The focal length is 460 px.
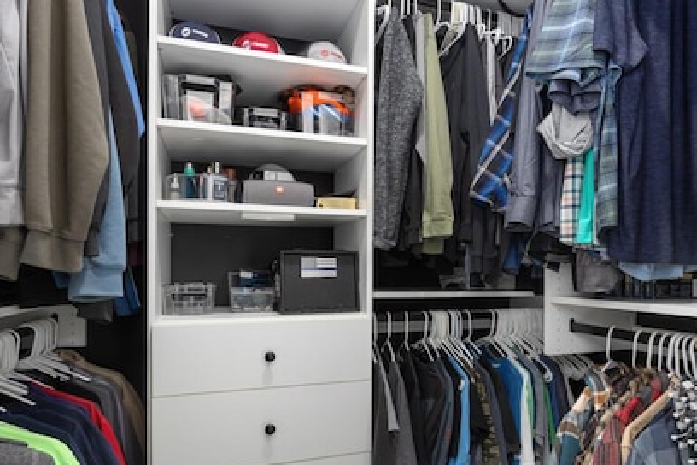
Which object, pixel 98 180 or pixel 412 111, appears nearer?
pixel 98 180

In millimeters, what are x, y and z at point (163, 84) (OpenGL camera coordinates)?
(-538, 423, -1398)

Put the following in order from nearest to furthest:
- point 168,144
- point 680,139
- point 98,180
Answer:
1. point 98,180
2. point 680,139
3. point 168,144

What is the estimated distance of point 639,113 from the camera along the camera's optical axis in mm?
1181

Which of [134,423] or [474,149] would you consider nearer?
[134,423]

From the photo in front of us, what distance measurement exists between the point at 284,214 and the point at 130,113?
1.53 feet

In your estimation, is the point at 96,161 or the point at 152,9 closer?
the point at 96,161

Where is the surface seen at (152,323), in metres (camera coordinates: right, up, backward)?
(-0.51, -0.24, -1.19)

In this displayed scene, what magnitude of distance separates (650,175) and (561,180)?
0.70ft

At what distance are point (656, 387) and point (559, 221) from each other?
493mm

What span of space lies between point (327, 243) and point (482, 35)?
904mm

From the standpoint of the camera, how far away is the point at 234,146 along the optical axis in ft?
4.88

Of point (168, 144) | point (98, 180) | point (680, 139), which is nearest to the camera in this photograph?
point (98, 180)

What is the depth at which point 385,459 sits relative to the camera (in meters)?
1.32

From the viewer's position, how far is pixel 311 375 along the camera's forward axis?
4.24 ft

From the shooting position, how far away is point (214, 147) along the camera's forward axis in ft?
4.96

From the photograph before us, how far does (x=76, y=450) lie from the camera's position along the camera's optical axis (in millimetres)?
882

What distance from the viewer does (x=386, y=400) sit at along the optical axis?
134cm

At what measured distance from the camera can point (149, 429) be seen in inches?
45.6

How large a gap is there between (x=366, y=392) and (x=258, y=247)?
2.24 feet

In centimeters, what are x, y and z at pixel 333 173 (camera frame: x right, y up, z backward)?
(-5, 22, -180)

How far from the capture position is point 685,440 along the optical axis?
97 cm

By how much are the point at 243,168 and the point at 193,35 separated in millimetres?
489
